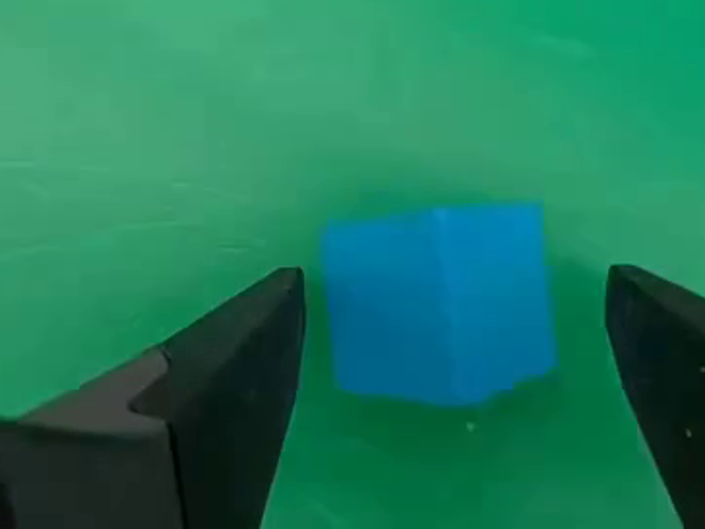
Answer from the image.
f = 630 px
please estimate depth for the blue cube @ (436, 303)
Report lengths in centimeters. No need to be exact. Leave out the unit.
9
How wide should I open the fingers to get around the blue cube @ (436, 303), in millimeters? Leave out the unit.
39
